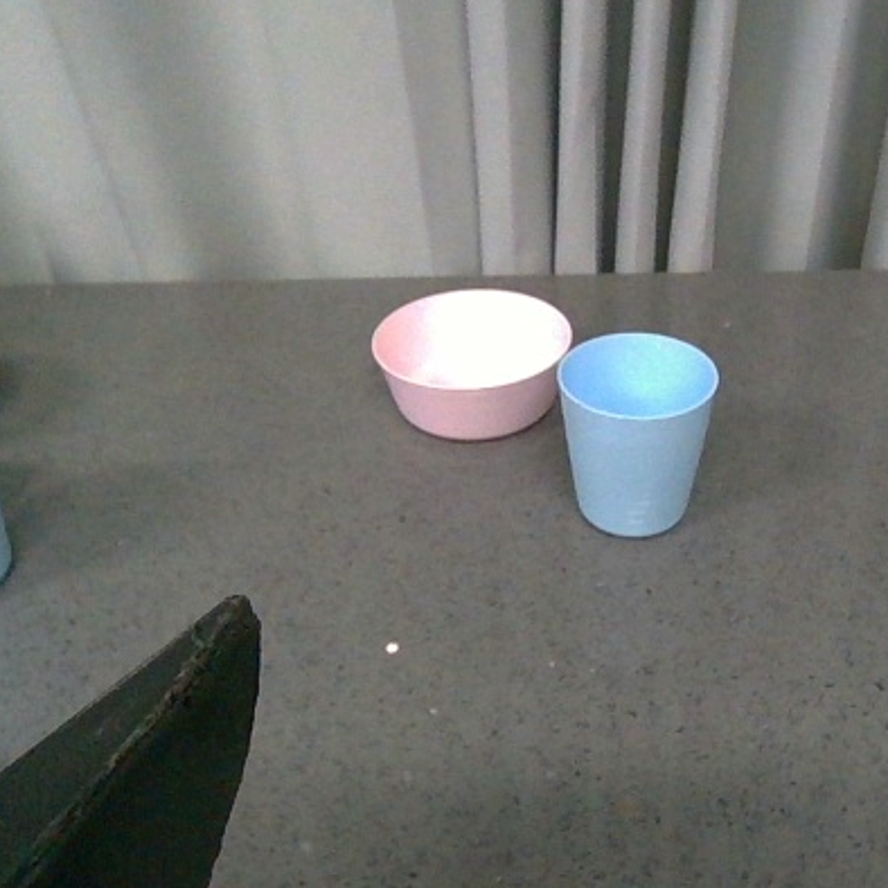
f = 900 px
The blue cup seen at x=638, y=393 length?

10.3 centimeters

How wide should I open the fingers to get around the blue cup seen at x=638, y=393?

6.5 centimeters

